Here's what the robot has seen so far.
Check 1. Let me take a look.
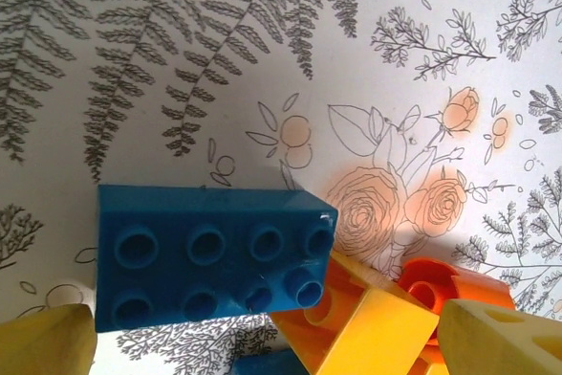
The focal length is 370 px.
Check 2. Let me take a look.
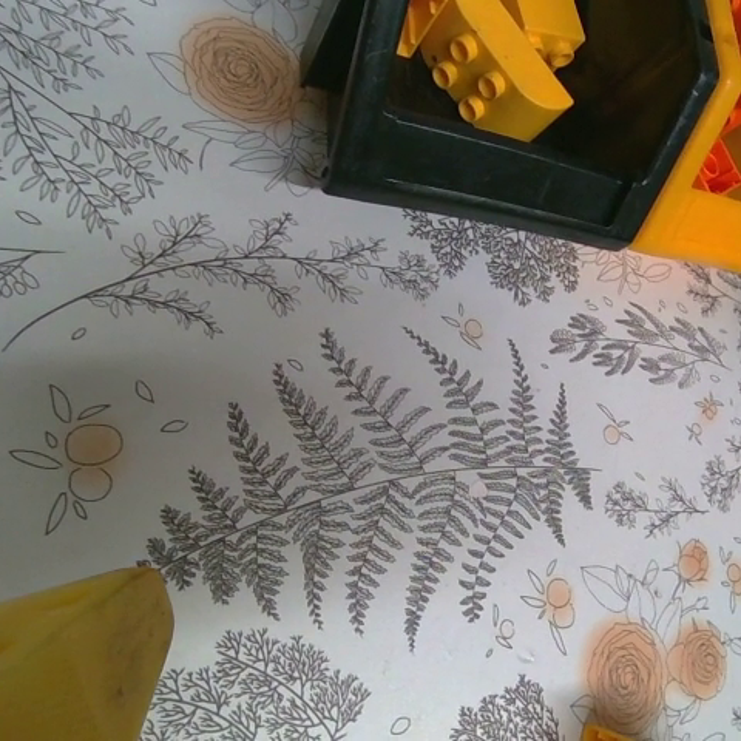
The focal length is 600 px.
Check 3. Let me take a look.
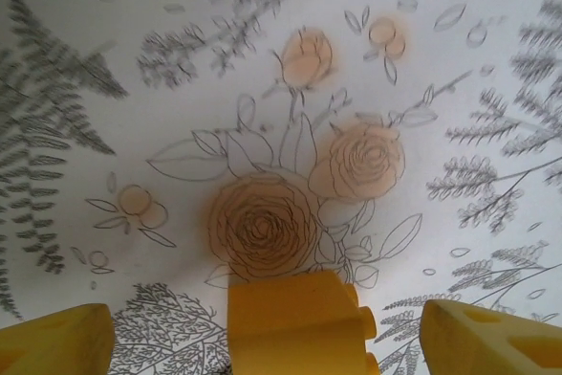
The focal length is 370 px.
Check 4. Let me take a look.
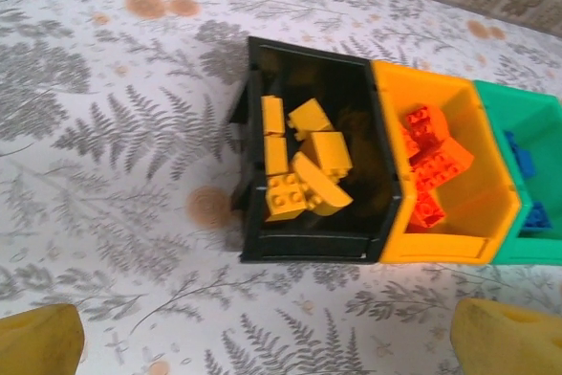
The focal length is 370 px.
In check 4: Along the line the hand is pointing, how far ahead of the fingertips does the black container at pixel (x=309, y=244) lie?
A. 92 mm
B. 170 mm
B
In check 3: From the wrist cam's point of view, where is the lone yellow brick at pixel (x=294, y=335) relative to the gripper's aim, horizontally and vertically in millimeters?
8 mm to the right, 10 mm down
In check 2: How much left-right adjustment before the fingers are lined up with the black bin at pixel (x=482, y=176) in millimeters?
6 mm to the right
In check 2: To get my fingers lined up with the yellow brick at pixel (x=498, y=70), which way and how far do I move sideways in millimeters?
12 mm to the right
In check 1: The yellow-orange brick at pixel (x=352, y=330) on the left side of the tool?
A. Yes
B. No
B
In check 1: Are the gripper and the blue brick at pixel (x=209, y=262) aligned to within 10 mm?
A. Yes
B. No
B
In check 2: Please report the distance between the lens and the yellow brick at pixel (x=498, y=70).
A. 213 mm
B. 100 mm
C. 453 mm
A
